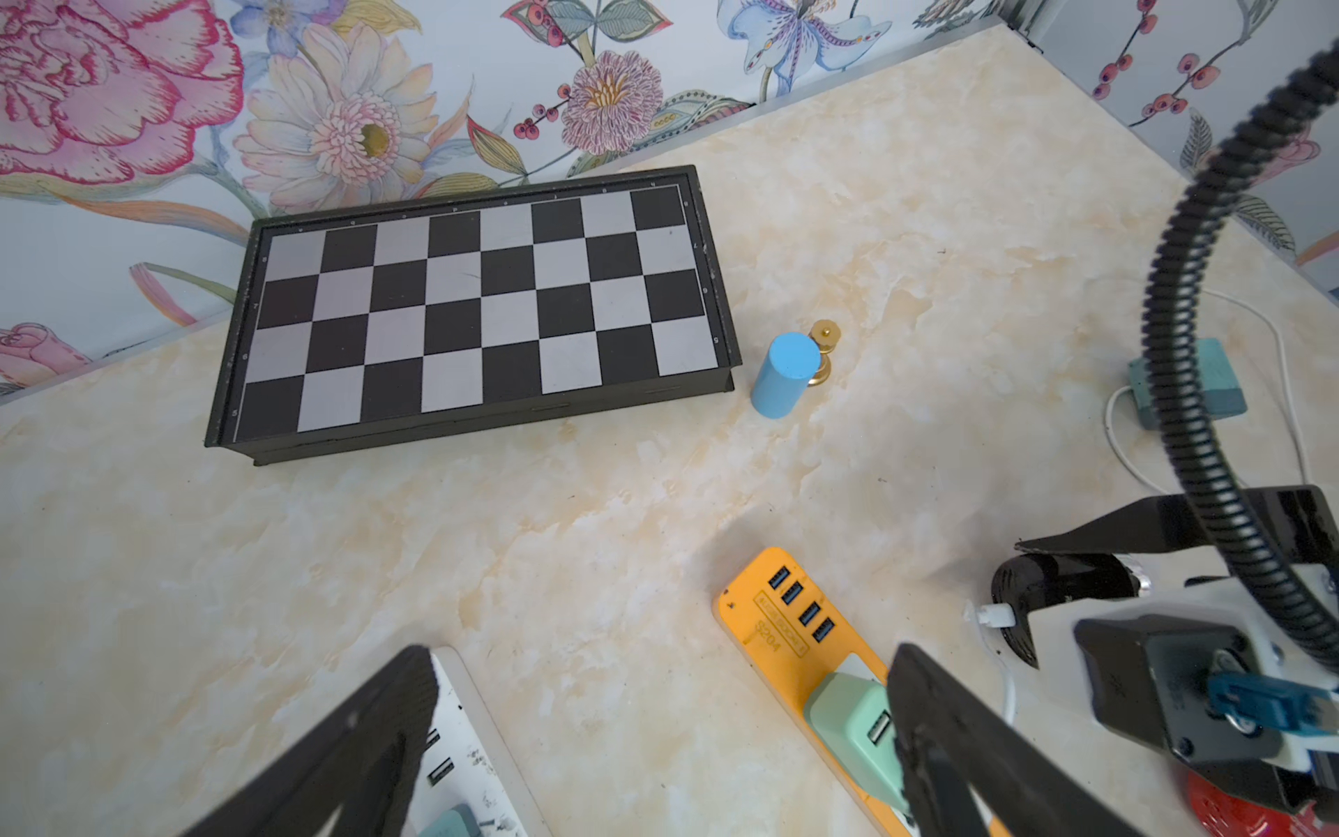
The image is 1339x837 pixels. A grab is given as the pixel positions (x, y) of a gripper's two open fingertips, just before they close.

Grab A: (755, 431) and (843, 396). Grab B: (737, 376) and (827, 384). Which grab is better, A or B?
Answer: B

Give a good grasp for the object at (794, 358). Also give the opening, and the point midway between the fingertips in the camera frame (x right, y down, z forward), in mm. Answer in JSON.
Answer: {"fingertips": [[746, 361], [820, 400]], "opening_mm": 51, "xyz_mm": [75, -16, 295]}

